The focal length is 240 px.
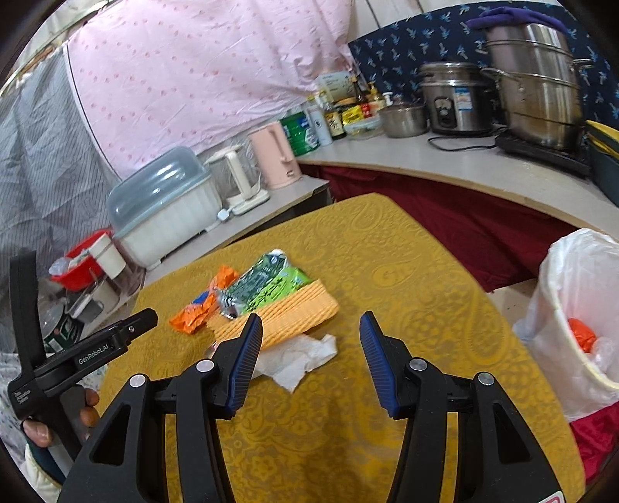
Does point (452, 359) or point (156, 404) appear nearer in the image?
point (156, 404)

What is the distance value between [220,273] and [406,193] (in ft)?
1.782

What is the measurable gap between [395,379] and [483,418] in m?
0.035

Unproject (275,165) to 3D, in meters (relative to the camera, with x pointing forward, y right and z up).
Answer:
(0.818, -0.131, 0.342)

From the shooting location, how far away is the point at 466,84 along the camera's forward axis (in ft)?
1.499

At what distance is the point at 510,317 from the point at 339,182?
67.5 cm

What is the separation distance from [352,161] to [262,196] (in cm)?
32.0

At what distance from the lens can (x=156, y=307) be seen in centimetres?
45.4

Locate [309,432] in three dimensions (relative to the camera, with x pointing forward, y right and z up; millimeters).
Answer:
(180, -2, -160)

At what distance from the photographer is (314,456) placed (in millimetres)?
160

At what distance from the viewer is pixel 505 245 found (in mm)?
450

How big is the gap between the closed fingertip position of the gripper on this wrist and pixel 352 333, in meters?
0.141

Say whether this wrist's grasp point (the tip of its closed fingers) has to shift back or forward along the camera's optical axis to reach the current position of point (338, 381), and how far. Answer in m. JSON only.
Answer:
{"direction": "forward", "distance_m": 0.085}

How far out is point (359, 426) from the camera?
0.562ft

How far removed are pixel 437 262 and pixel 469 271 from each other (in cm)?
45.3

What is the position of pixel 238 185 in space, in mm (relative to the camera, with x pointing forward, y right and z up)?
(752, -245, 250)

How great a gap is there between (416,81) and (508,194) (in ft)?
2.877

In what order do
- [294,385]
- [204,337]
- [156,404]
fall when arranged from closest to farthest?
[156,404] < [294,385] < [204,337]

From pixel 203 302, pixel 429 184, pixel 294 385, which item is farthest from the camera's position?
pixel 429 184

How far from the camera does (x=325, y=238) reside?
429 mm

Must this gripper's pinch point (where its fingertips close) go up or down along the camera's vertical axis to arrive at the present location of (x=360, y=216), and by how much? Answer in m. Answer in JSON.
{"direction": "up", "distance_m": 0.121}

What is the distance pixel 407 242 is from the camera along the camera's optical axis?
34.5cm

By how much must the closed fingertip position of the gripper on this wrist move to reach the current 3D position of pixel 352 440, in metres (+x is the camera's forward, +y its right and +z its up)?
(0.034, 0.034, -0.120)

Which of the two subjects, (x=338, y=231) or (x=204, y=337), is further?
(x=338, y=231)

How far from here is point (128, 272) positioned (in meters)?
0.602

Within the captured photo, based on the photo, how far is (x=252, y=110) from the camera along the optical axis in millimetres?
855
